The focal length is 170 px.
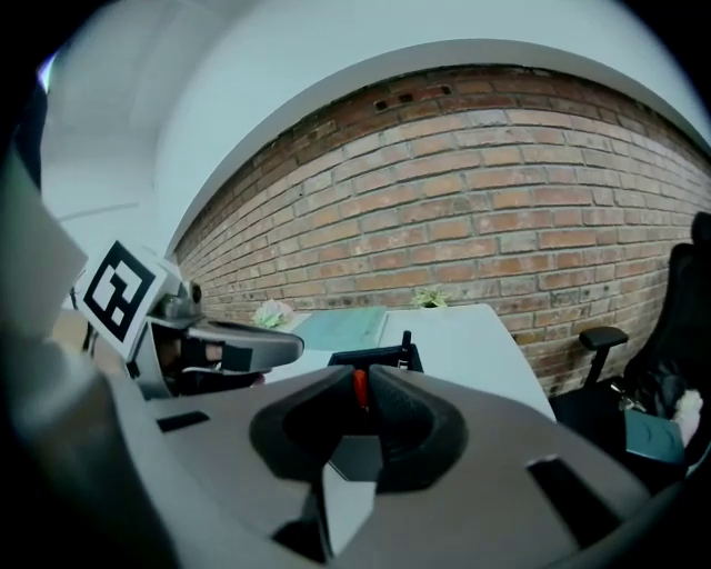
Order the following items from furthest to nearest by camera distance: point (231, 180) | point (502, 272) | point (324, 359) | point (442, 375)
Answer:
point (231, 180)
point (502, 272)
point (324, 359)
point (442, 375)

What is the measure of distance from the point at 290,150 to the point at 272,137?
0.083m

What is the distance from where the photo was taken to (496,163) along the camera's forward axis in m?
0.307

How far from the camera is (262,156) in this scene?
0.539 m

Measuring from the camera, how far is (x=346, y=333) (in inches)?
14.61

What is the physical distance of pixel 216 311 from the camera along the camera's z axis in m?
1.060

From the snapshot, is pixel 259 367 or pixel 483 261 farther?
pixel 483 261

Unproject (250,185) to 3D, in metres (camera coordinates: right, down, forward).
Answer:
(-0.495, -0.435, 0.601)

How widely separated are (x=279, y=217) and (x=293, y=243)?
0.415 feet

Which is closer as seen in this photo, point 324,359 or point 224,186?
point 324,359

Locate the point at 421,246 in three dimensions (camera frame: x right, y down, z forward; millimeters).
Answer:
(164, -101, 442)

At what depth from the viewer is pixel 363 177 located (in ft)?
1.449

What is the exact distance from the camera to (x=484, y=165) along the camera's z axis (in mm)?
320

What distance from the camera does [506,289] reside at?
1.262 ft

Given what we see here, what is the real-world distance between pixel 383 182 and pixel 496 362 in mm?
491

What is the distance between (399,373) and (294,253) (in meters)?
0.604

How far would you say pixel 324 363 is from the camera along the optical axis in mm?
325

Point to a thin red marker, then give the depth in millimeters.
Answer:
[359,389], 102 millimeters
